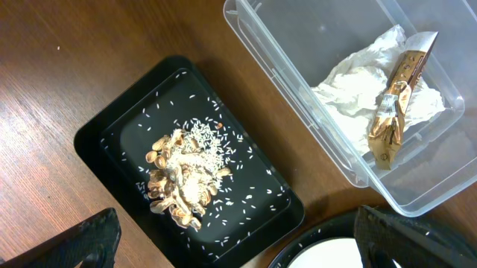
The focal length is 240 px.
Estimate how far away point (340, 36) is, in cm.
32.4
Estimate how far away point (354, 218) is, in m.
0.346
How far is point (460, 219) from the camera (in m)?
0.355
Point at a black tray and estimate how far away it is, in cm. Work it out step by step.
Pixel: (171, 95)
Opposite edges: (133, 218), (244, 132)
Span in pixels = sqrt((244 - 133)^2 + (218 - 132)^2) = 140 px
Physical span: about 19.0 cm
Depth = focal length * physical span / span in pixels = 240 * 19.0 / 140 = 32.6 cm
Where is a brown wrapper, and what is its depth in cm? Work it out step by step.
Pixel: (384, 137)
Opposite edges: (376, 165), (419, 36)
Span in pixels = sqrt((419 - 376)^2 + (165 - 36)^2) = 136 px
Physical span: about 16.5 cm
Depth = focal length * physical span / span in pixels = 240 * 16.5 / 136 = 29.1 cm
